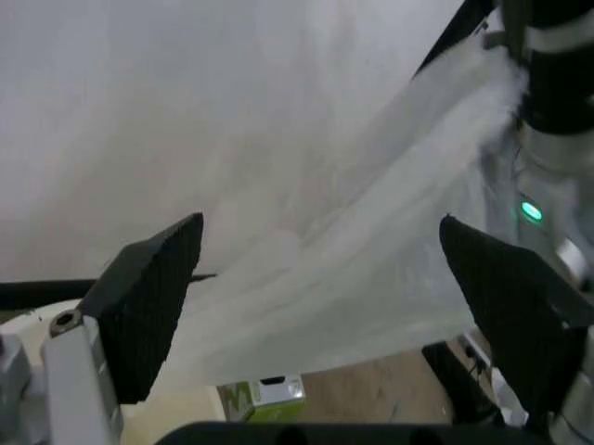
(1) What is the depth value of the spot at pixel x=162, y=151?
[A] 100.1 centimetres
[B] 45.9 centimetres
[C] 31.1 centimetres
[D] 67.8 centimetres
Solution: [B]
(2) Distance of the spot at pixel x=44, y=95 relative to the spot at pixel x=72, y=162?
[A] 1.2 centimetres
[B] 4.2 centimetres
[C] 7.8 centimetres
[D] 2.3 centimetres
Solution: [C]
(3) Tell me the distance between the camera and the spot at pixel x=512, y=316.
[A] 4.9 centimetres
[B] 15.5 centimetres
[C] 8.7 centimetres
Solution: [C]
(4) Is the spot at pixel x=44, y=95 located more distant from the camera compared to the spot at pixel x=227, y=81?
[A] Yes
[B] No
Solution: [B]
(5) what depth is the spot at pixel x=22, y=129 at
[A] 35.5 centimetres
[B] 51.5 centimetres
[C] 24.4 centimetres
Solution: [A]
